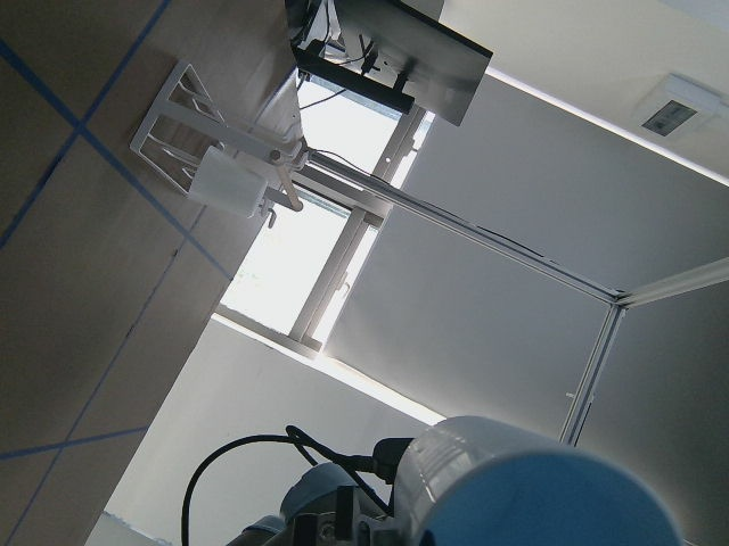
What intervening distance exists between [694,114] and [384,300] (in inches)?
63.77

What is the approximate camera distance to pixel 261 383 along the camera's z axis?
2.420m

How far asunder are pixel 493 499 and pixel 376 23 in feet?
3.120

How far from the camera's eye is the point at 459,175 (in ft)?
9.083

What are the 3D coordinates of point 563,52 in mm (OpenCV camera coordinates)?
(918, -1036, 2451)

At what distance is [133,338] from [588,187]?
2480mm

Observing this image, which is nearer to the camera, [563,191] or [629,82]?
[629,82]

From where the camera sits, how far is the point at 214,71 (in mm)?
762

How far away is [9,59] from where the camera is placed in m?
0.432

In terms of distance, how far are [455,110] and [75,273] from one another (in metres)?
0.912

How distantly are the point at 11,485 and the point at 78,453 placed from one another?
0.169 metres

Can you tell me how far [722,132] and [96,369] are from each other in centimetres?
274.7

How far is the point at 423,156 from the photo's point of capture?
2788mm

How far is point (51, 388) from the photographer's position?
0.735m

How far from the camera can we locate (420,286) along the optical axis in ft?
8.618

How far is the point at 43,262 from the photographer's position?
1.950 feet

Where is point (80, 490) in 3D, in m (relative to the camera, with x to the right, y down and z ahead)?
(-0.545, 0.412, 1.010)

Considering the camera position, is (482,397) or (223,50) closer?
(223,50)

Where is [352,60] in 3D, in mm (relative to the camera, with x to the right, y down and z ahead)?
(-30, -512, 1258)

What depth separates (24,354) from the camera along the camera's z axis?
63.9cm

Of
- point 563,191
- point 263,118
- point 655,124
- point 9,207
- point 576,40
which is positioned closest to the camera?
point 9,207

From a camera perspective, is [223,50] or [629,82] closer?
[223,50]

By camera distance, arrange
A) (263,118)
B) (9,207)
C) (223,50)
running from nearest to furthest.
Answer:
(9,207)
(223,50)
(263,118)
